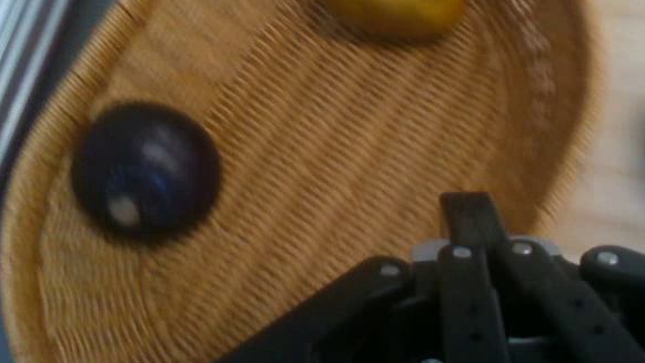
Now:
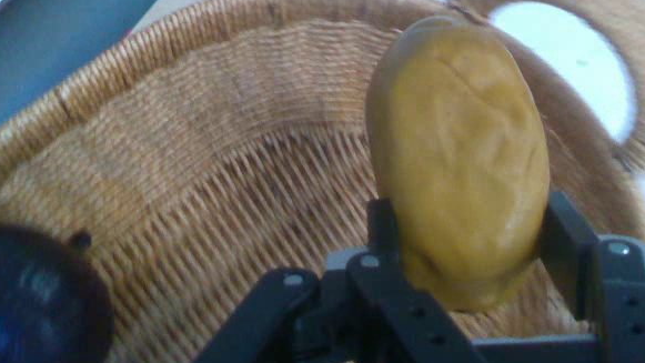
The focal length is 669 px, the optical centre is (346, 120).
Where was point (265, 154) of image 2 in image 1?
[284, 18]
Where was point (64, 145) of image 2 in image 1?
[139, 49]
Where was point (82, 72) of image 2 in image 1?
out of view
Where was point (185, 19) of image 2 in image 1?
out of view
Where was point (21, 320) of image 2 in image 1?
[153, 147]
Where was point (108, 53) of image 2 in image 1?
out of view
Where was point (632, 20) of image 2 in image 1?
out of view
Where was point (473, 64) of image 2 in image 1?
out of view
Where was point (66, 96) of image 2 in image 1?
[125, 6]
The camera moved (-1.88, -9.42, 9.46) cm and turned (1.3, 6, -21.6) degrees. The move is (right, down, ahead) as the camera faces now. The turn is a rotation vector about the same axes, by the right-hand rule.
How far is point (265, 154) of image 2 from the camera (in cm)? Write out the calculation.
Match in image 1: (284, 18)
Lens distortion: small
Without the rotation = (284, 18) rotated by (-1.3, -6, 21.6) degrees = (254, 3)
Disparity in y = 3 - 154 = -151 px
Pixels from centre = 3 - 120 = -117 px
Depth = (focal length × move down - pixels from centre × move ahead) / disparity = (669 × (-9.42) - (-117) × 9.46) / (-151) = (-6301.98 - (-1106.82)) / (-151) = -5195.16 / (-151) = 34.4 cm
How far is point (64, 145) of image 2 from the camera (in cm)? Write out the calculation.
Match in image 1: (139, 49)
Lens distortion: small
Without the rotation = (139, 49) rotated by (-1.3, -6, 21.6) degrees = (102, -25)
Disparity in y = -25 - 145 = -170 px
Pixels from centre = -25 - 120 = -145 px
Depth = (focal length × move down - pixels from centre × move ahead) / disparity = (669 × (-9.42) - (-145) × 9.46) / (-170) = (-6301.98 - (-1371.7)) / (-170) = -4930.28 / (-170) = 29.0 cm
